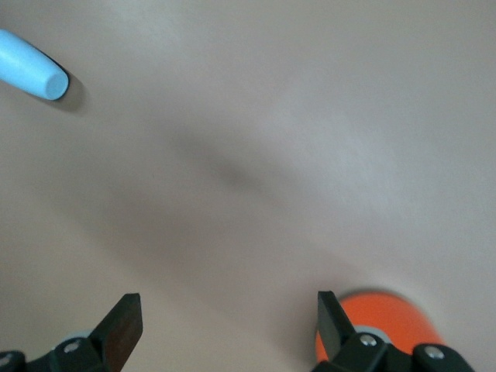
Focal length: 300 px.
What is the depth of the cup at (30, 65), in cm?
49.1
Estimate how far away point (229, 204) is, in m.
0.49
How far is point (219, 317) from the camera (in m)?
0.52
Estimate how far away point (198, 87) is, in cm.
47.9
